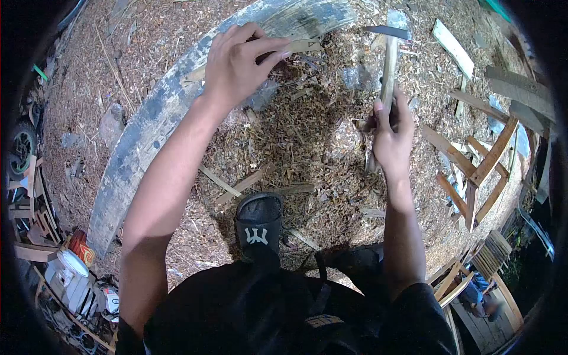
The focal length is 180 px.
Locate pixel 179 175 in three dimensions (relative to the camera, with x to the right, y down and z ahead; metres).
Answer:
(-0.138, -0.009, 0.205)

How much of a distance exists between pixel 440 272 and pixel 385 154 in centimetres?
138.7

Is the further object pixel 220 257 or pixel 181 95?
pixel 220 257

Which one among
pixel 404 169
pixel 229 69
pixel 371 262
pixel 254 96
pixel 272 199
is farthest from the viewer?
pixel 371 262

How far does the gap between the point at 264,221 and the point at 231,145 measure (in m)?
0.18

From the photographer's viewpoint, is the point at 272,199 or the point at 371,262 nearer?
the point at 272,199

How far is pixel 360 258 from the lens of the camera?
0.50 metres

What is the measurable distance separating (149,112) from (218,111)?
16.5 cm

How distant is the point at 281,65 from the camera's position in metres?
0.30

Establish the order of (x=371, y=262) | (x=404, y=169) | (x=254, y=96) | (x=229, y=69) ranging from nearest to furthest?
(x=229, y=69) < (x=404, y=169) < (x=254, y=96) < (x=371, y=262)

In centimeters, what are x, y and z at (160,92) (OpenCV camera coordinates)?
(-22.0, -15.8, 22.9)

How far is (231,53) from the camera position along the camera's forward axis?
0.572 feet

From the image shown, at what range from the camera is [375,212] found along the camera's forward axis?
472 millimetres

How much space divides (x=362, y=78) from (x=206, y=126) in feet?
1.08

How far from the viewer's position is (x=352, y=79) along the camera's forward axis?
0.32 metres

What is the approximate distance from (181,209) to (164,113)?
17.3 centimetres

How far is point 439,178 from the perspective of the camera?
18.03 inches

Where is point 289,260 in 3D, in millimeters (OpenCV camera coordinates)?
(8, 249, 545)

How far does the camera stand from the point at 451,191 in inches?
15.67

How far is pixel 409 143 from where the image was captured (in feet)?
0.74

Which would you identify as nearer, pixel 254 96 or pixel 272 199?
pixel 254 96

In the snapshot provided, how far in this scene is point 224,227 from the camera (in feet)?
1.54

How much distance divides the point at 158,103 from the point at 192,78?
0.267 feet
